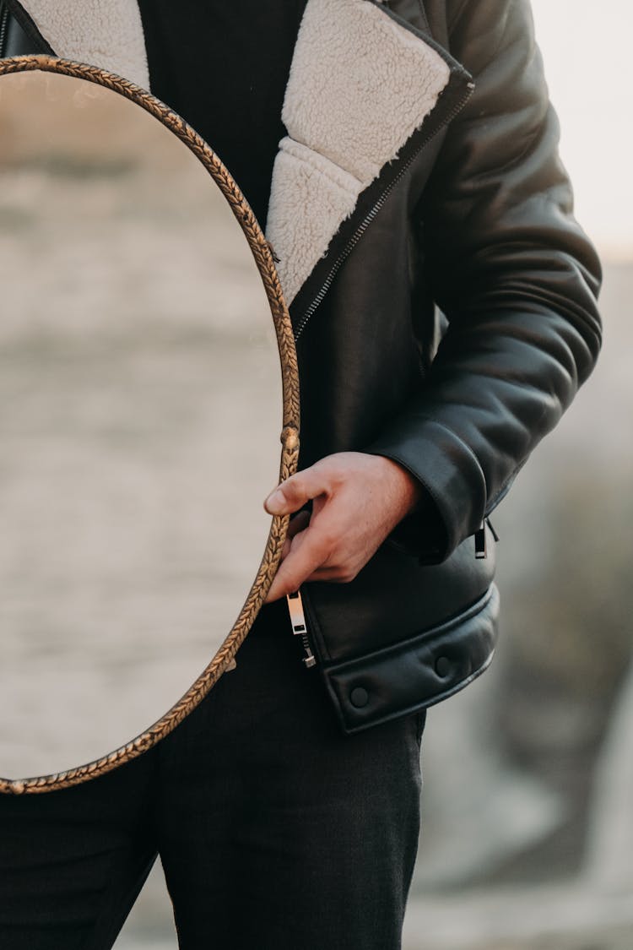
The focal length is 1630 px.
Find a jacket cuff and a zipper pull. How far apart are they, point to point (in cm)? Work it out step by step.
Jacket cuff: pixel (437, 484), depth ~ 139.0 cm
Zipper pull: pixel (300, 625), depth ~ 140.6 cm
Difference across the image ~ 17.0 cm
Depth difference = 140.6 - 139.0 = 1.6 cm
Distance = sqrt(difference across the image**2 + depth difference**2) = sqrt(17.0**2 + 1.6**2) = 17.1 cm
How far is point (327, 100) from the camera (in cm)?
142.6
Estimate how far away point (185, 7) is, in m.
1.457
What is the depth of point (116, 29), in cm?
141.7
